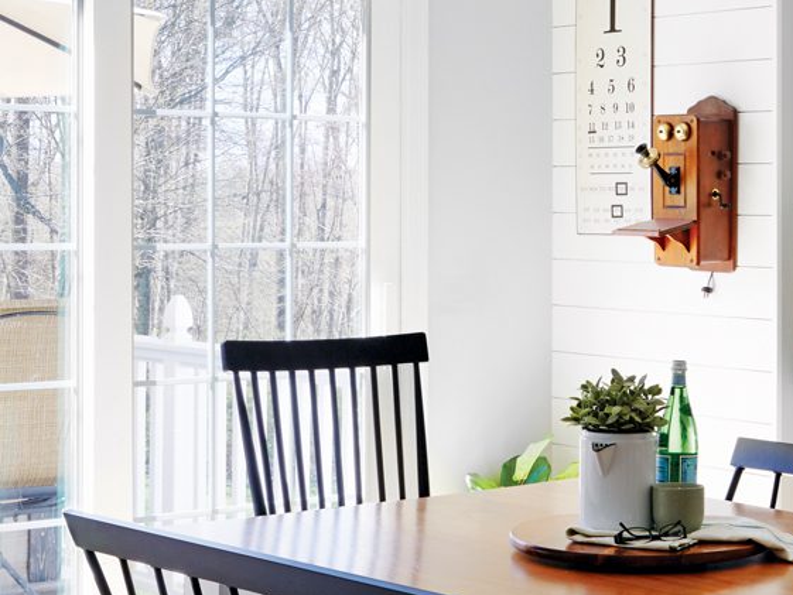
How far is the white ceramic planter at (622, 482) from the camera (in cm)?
274.0
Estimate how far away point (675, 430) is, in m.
2.762
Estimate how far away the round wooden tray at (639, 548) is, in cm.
262.3
